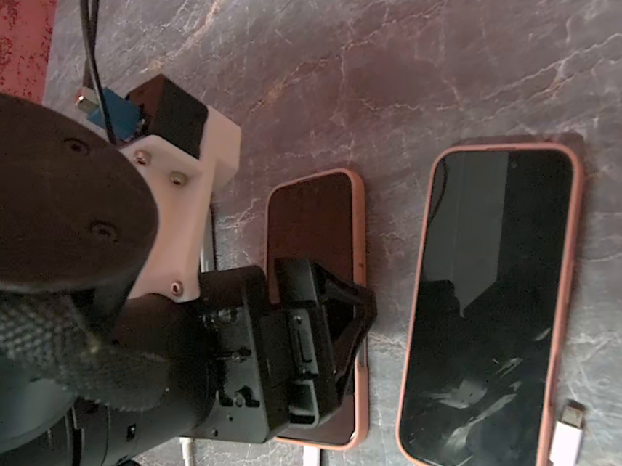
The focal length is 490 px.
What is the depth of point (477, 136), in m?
0.256
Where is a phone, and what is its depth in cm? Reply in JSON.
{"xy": [493, 280], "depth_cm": 23.2}
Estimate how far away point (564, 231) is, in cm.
21.7
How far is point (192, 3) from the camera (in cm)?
42.2
